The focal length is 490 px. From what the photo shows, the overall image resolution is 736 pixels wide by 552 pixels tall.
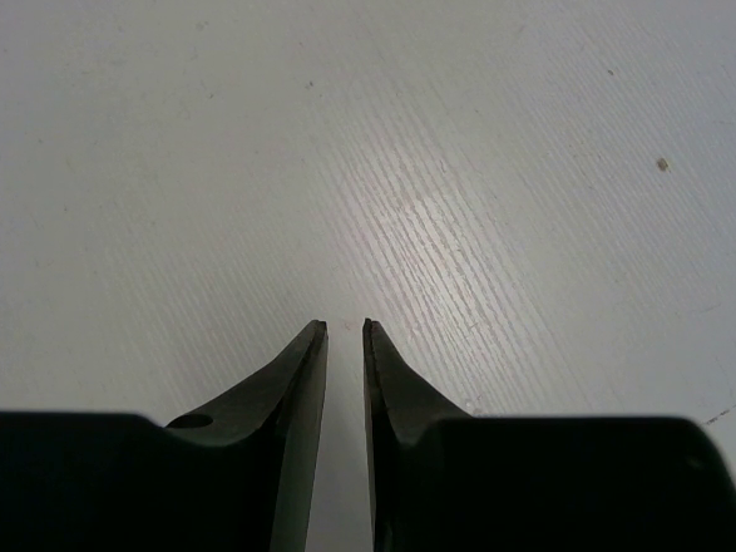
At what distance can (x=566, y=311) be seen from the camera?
0.242 metres

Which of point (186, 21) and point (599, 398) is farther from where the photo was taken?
point (186, 21)

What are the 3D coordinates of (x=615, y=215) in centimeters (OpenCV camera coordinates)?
(12.5, -3.1, 24.7)

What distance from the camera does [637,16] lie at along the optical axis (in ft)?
0.856

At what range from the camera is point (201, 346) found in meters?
0.243

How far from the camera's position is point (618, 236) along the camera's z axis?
0.807 feet

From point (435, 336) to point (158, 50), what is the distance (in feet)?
0.698

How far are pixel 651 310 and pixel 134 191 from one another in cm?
26.9

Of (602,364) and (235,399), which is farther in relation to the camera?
(602,364)

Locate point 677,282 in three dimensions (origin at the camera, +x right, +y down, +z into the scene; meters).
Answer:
(0.154, 0.003, 0.242)

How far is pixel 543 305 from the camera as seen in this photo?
0.242m

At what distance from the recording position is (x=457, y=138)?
25.4 cm

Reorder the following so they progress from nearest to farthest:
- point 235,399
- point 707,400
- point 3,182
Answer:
point 235,399
point 707,400
point 3,182

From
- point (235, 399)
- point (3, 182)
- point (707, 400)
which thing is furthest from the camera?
point (3, 182)

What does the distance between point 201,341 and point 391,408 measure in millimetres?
182

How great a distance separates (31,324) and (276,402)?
0.732 feet

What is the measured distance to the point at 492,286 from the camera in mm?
244

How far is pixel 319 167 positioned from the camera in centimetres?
25.4

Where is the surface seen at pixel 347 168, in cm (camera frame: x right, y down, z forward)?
(-1.0, -5.5, 25.3)

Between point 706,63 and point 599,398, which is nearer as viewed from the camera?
point 599,398

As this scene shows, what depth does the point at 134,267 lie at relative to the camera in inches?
9.79

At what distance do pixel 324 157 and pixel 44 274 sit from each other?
15.6cm

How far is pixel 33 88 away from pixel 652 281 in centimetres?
34.0
